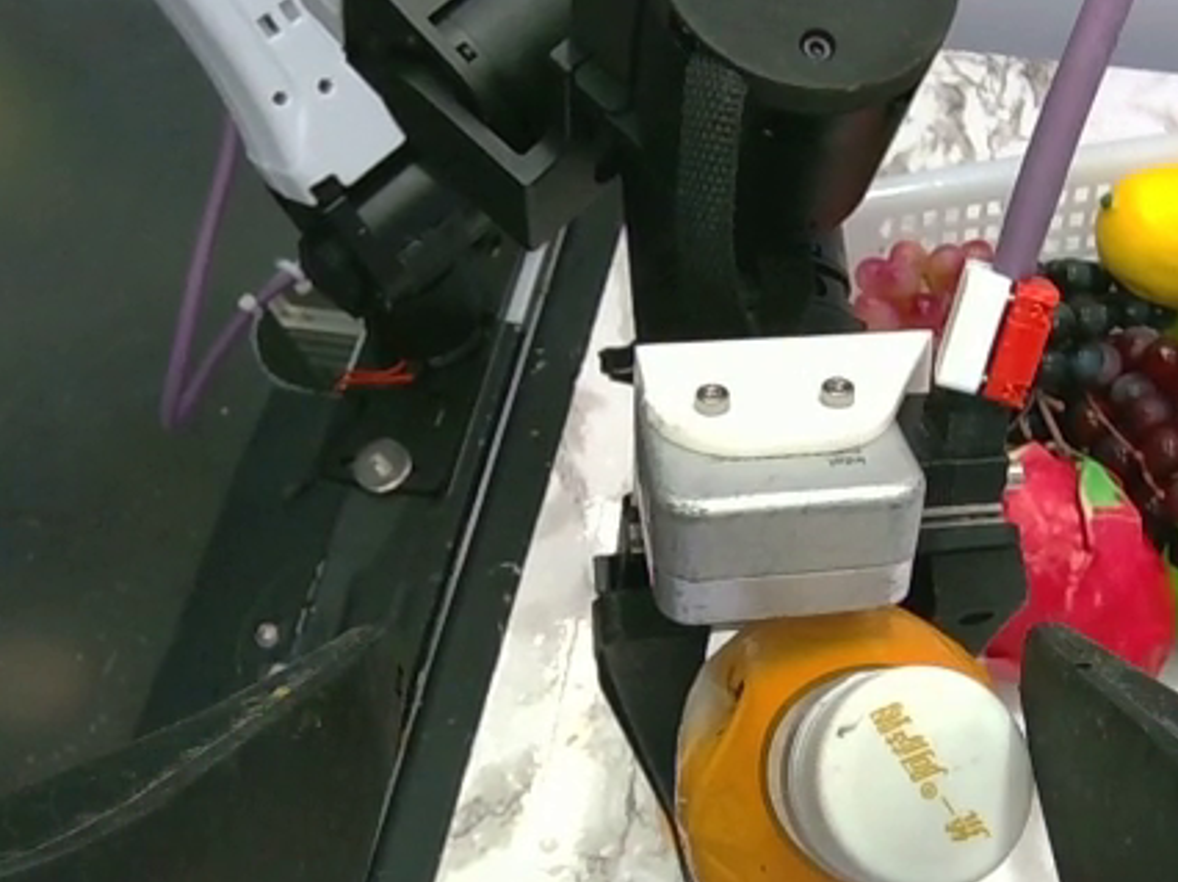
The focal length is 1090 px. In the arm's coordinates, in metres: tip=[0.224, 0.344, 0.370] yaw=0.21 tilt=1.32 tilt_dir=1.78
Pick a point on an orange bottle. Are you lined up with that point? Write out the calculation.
Orange bottle: at (850, 753)
Where the gripper would land if it went straight down: (716, 710)
Offset right in the picture ≈ 0.018 m
Offset up in the picture ≈ -0.015 m
Picture right, in the arm's axes = (cos(yaw), sin(yaw)) = (cos(0.21), sin(0.21)) = (0.978, 0.208)
Picture up, in the arm's axes = (-sin(yaw), cos(yaw)) = (-0.208, 0.978)
Move = offset right * picture right + offset up * picture up = 0.018 * (0.978, 0.208) + (-0.015) * (-0.208, 0.978) = (0.021, -0.011) m
Goal = tip + move = (0.224, 0.344) + (0.021, -0.011) = (0.245, 0.333) m
Length of the move = sqrt(0.021^2 + (-0.011)^2) = 0.024 m
Lined up (within 0.02 m)? 0.024 >= 0.02, so no
